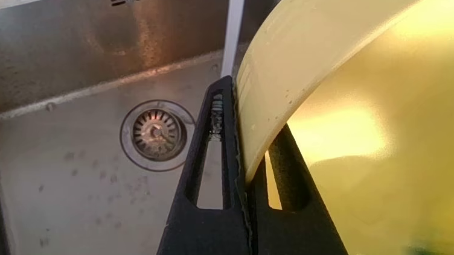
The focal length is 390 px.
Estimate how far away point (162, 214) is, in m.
0.559
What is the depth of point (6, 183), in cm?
54.9
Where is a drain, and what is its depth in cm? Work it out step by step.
Location: (156, 128)
Edges: (145, 169), (165, 100)
Size in the image = √((165 - 145)² + (169 - 100)²) = 72 px
Actual size ≈ 11.3 cm
Distance from the camera = focal length × actual size / size in the image = 390 × 11.3 / 72 = 61.2 cm
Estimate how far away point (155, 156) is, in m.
0.597
